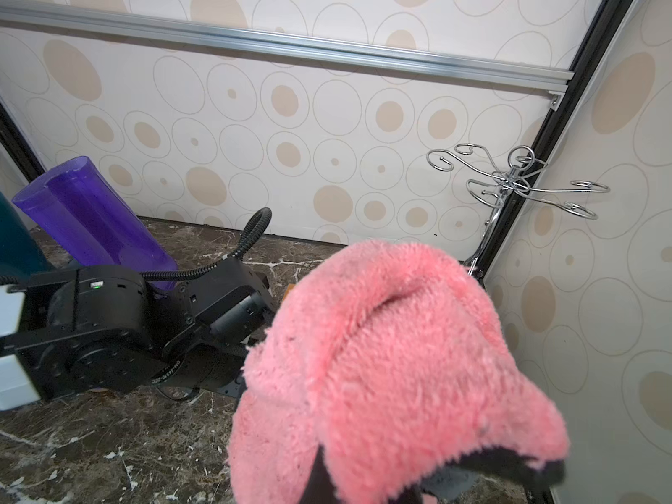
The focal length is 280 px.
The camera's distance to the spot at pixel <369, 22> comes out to 49.0 centimetres.
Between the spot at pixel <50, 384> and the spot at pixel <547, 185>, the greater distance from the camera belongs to the spot at pixel <547, 185>.
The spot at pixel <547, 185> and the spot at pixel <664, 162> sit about 22.8 centimetres from each other.
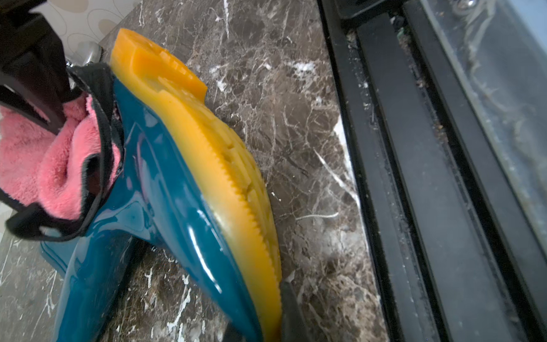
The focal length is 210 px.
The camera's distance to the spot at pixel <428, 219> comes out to 11.1 centimetres.
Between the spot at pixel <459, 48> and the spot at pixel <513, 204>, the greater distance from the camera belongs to the spot at pixel <459, 48>.
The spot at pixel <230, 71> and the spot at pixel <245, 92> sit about 3.9 centimetres from each other.
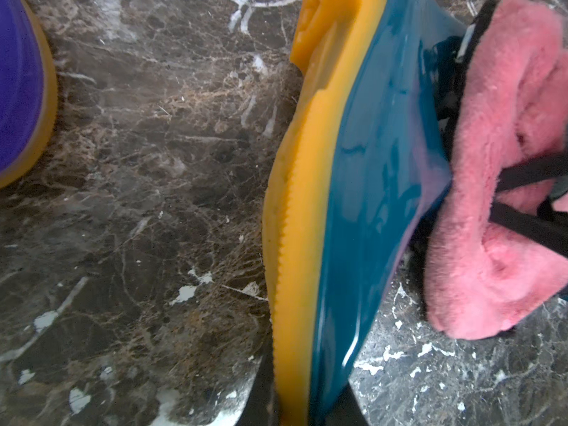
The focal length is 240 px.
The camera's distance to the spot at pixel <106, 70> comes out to 15.0 centimetres.
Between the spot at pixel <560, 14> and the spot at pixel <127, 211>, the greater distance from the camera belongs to the spot at pixel <560, 14>.
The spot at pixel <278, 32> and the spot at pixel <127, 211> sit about 15.4 centimetres from each other.
